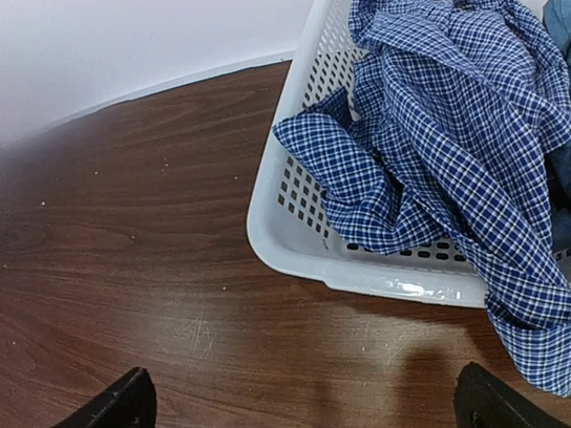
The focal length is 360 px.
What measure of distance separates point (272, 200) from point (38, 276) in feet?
1.44

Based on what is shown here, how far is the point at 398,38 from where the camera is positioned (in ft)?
0.69

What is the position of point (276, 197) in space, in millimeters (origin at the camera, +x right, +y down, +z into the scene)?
(-6, -11, 249)

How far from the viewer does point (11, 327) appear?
0.44 meters

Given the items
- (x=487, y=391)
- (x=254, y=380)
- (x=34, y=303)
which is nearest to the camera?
(x=487, y=391)

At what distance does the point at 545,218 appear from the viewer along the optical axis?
0.15 meters

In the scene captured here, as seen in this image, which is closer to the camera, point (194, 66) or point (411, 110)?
point (411, 110)

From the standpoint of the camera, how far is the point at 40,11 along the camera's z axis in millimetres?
380

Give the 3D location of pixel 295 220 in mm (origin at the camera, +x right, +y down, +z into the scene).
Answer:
(7, 5, 263)

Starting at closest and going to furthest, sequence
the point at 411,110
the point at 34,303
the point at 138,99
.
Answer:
the point at 411,110 < the point at 34,303 < the point at 138,99

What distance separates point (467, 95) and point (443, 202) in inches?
2.49

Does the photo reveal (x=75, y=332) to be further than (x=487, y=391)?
Yes

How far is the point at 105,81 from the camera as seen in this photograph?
0.53 meters

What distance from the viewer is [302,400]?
277mm

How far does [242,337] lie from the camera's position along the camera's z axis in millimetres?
317

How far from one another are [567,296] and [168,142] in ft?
1.50

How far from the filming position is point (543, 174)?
0.15 meters

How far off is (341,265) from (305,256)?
0.91 inches

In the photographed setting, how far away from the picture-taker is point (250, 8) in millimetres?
398

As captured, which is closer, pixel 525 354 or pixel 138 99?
pixel 525 354

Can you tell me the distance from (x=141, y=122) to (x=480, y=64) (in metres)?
0.46

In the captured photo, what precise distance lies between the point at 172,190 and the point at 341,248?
0.22m

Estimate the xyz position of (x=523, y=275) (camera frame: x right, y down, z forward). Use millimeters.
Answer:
(118, 32, 148)
